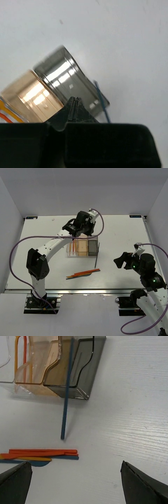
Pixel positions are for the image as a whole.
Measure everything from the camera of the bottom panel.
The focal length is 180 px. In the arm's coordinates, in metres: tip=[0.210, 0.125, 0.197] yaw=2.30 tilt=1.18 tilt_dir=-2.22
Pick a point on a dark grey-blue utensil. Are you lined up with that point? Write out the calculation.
Dark grey-blue utensil: pixel (66, 394)
Spot straight below the gripper: (123, 479)
Error right in the picture: about -0.100 m
Error up in the picture: about 0.173 m
Picture right, in the arm's axes = (cos(yaw), sin(yaw)) = (cos(2.30), sin(2.30)) = (-0.666, 0.746)
Picture up, in the arm's axes = (-sin(yaw), cos(yaw)) = (-0.746, -0.666)
Move = error right * picture right + error up * picture up = -0.100 * (-0.666, 0.746) + 0.173 * (-0.746, -0.666) = (-0.062, -0.190) m
Goal = tip + move = (0.210, 0.125) + (-0.062, -0.190) = (0.148, -0.065) m
Length of the move = sqrt((-0.062)^2 + (-0.190)^2) = 0.200 m
Lined up (within 0.02 m)? 0.200 >= 0.02, so no
